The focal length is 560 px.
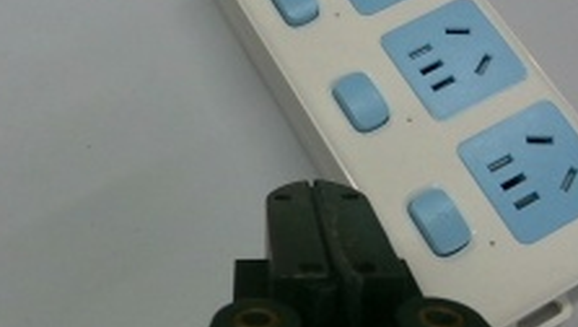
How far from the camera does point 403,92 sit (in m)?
0.172

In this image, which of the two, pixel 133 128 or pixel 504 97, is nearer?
pixel 504 97

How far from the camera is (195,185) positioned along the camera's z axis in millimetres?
192

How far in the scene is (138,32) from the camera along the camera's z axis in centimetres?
21.4

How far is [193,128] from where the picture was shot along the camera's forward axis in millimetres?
200

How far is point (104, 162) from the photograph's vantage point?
19.5cm

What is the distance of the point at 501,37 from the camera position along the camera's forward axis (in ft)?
0.584

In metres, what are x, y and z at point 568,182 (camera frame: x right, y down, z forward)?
(0.079, 0.006, 0.161)

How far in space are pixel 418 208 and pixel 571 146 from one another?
0.049 metres

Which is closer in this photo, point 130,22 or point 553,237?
point 553,237

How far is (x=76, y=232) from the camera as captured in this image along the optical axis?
185 millimetres

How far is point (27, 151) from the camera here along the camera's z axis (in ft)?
0.643

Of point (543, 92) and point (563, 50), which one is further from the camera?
point (563, 50)

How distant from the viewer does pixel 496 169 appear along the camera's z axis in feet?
0.534

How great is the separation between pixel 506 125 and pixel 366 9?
0.056 meters

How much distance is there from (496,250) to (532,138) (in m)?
0.036

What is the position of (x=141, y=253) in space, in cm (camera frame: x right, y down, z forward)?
(-4.9, 3.0, 18.3)

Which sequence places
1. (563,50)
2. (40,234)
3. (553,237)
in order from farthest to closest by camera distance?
(563,50) > (40,234) > (553,237)

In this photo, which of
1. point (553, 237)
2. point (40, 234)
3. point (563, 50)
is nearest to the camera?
point (553, 237)

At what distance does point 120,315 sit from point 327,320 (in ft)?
0.386

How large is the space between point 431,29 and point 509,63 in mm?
26

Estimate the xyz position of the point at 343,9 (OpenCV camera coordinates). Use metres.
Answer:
(0.017, -0.049, 0.182)
